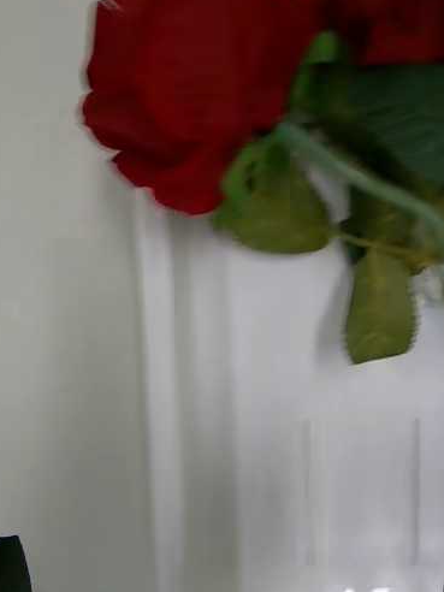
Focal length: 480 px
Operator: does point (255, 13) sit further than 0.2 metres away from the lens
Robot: No
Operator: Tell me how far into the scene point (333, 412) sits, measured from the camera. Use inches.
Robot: 8.6 inches
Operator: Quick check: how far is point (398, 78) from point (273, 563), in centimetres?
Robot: 21.4 centimetres
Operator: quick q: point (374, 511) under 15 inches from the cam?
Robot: Yes
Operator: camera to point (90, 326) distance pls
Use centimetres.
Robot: 23.5 centimetres
